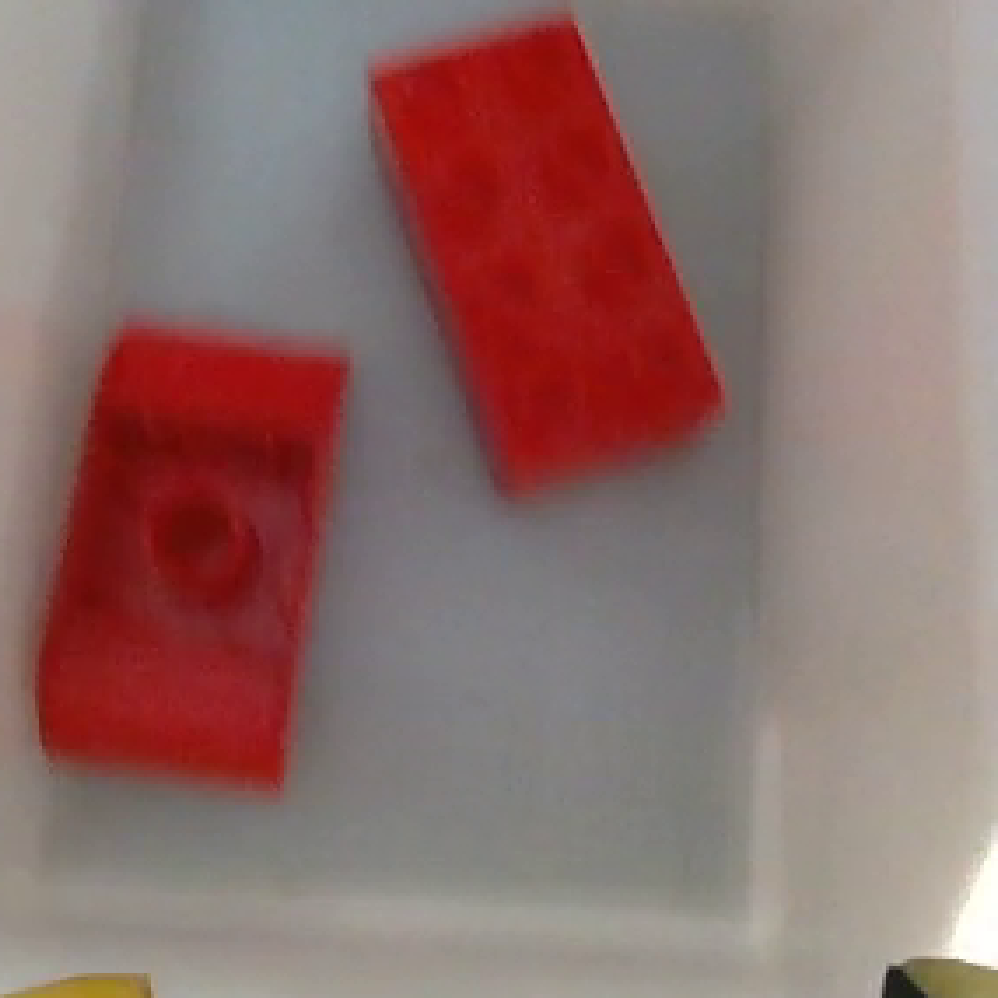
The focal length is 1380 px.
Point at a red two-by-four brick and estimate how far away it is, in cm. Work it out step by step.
Position in the image: (558, 295)
Endpoints: (470, 42), (618, 462)
Span in pixels = √((618 - 470)² + (462 - 42)²) = 445 px
Physical span ≈ 6.4 cm
Depth = focal length · physical span / span in pixels = 1380 · 6.4 / 445 = 19.8 cm
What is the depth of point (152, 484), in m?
0.179
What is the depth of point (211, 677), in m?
0.176
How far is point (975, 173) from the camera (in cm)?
13.8
